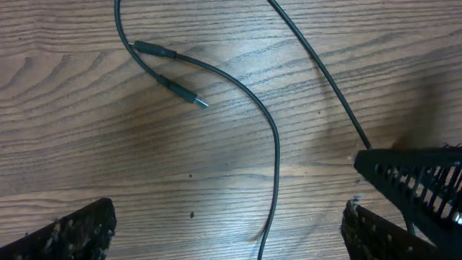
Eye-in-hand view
**Question:** The metal-tipped connector located at (198,101): offset from the fingertips, in the hand frame?
[A] right 0.030 m, up 0.001 m and forward 0.135 m [B] left 0.030 m, up 0.001 m and forward 0.135 m
**Answer:** B

